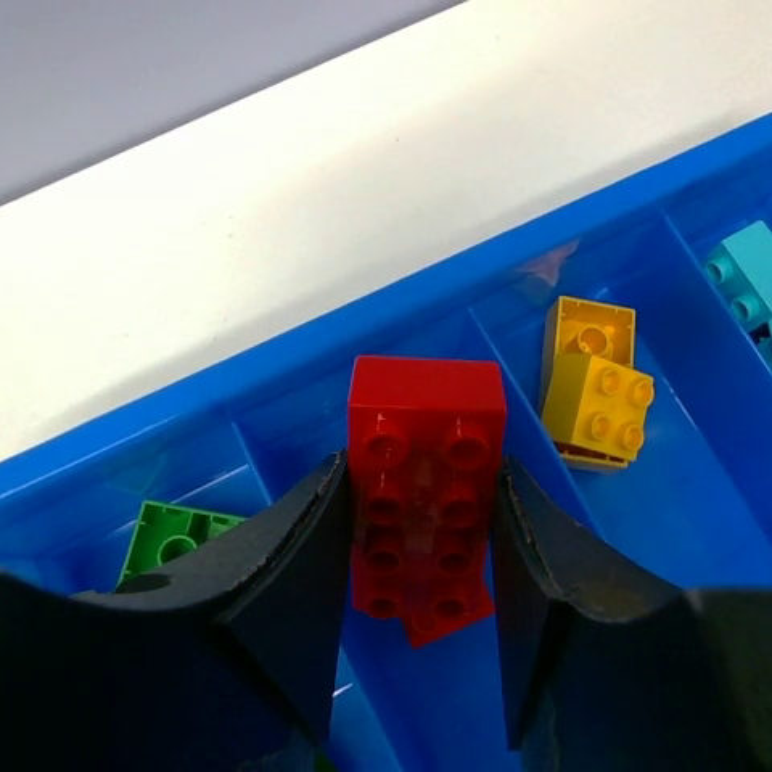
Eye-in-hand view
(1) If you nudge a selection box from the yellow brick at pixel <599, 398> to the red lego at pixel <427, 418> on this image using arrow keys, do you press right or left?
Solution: left
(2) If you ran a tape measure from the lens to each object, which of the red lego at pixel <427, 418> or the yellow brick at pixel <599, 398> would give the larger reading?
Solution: the yellow brick
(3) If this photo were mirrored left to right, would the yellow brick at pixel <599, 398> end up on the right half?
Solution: no
